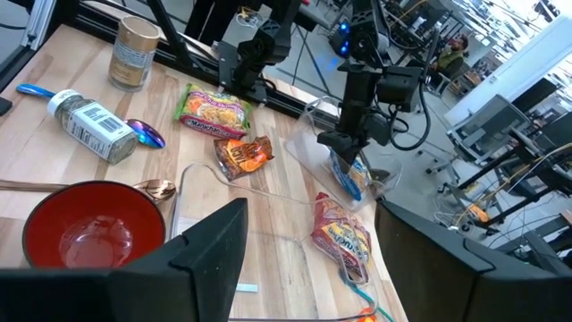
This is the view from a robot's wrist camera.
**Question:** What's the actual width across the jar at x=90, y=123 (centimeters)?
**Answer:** 5.4 cm.

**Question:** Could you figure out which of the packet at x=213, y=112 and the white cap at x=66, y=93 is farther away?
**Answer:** The packet.

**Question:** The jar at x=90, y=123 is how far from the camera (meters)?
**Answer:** 0.372 m.

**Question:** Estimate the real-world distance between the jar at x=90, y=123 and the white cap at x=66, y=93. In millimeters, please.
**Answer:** 56 mm.

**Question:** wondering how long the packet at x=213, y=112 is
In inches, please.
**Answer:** 5.3 in.

